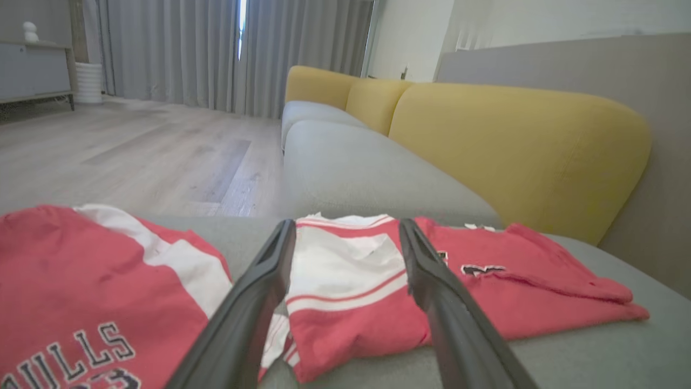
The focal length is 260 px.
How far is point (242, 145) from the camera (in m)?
1.992
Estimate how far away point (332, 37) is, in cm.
313.5
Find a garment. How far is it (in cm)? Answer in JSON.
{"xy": [358, 319], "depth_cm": 20.8}
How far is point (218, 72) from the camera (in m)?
3.052
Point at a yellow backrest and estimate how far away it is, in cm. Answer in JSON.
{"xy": [546, 149], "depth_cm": 65.5}
